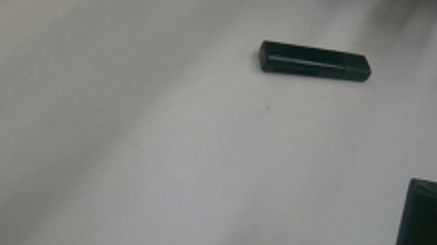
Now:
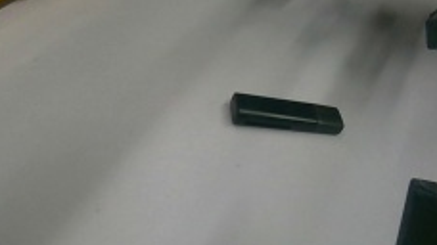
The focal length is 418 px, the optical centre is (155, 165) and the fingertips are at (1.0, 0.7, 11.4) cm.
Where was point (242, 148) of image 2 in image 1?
[270, 96]
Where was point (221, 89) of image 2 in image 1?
[249, 38]
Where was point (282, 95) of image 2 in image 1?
[311, 43]
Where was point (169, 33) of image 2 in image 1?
out of view
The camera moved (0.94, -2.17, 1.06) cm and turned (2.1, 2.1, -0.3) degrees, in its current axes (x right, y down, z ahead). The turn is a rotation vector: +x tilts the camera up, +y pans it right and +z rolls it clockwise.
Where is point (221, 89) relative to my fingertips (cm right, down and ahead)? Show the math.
Same point in image 1: (249, 38)
Lens distortion: small
Without the rotation = (249, 38) rotated by (-2.1, -2.1, 0.3) degrees = (233, 56)
Parallax in y = 56 - 89 = -33 px
Pixels from centre = 56 - 165 = -109 px
Depth = (focal length * move down - pixels from centre * move ahead) / parallax = (418 * (-2.17) - (-109) * 1.06) / (-33) = (-907.06 - (-115.54)) / (-33) = -791.52 / (-33) = 24.0 cm
Right of the camera = (x - centre x) * depth / focal length = (221 - 155) * 24.0 / 418 = 3.8 cm
Down from the camera = (y - centre y) * depth / focal length = (89 - 165) * 24.0 / 418 = -4.4 cm
From the fingertips = (right, down, depth) - fingertips = (3.8, -4.4, 24.0) - (1.0, 0.7, 11.4) = (2.8, -5.1, 12.6) cm
Would the fingertips close on that exact spot? no
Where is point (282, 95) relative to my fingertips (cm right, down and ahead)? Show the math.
Same point in image 1: (311, 43)
Lens distortion: small
Without the rotation = (311, 43) rotated by (-2.1, -2.1, 0.3) degrees = (293, 62)
Parallax in y = 62 - 95 = -33 px
Pixels from centre = 62 - 165 = -103 px
Depth = (focal length * move down - pixels from centre * move ahead) / parallax = (418 * (-2.17) - (-103) * 1.06) / (-33) = (-907.06 - (-109.18)) / (-33) = -797.88 / (-33) = 24.2 cm
Right of the camera = (x - centre x) * depth / focal length = (282 - 155) * 24.2 / 418 = 7.4 cm
Down from the camera = (y - centre y) * depth / focal length = (95 - 165) * 24.2 / 418 = -4.1 cm
From the fingertips = (right, down, depth) - fingertips = (7.4, -4.1, 24.2) - (1.0, 0.7, 11.4) = (6.4, -4.8, 12.8) cm
Would the fingertips close on that exact spot? no
